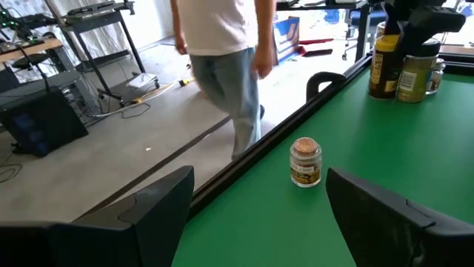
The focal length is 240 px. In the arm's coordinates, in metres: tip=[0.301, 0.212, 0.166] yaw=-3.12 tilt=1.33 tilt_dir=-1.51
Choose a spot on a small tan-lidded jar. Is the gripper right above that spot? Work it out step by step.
Small tan-lidded jar: at (304, 163)
Spot straight below the gripper: below the picture
Offset right in the picture ≈ 0.049 m
Offset up in the picture ≈ 0.151 m
Picture right, in the arm's axes = (cos(yaw), sin(yaw)) = (cos(-3.12), sin(-3.12)) = (-1.000, -0.022)
Picture up, in the arm's axes = (-sin(yaw), cos(yaw)) = (0.022, -1.000)
Move = offset right × picture right + offset up × picture up = 0.049 × (-1.000, -0.022) + 0.151 × (0.022, -1.000) = (-0.046, -0.152) m
Goal = tip + move = (0.301, 0.212) + (-0.046, -0.152) = (0.255, 0.060) m
Distance to move = √((-0.046)² + (-0.152)²) = 0.159 m
Lined up (within 0.02 m)? 0.159 ≥ 0.02, so no
